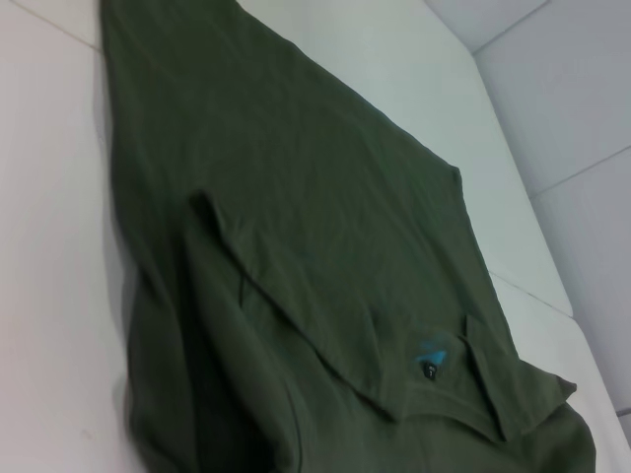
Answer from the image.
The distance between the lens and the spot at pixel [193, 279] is 30.6 cm.
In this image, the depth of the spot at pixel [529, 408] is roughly 56.2 cm.
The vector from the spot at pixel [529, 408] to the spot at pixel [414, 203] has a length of 22.3 cm.
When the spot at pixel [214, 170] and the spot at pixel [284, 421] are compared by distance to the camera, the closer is the spot at pixel [284, 421].
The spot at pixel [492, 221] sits 80.7 cm from the camera.
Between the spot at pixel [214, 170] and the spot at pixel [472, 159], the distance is 57.2 cm.
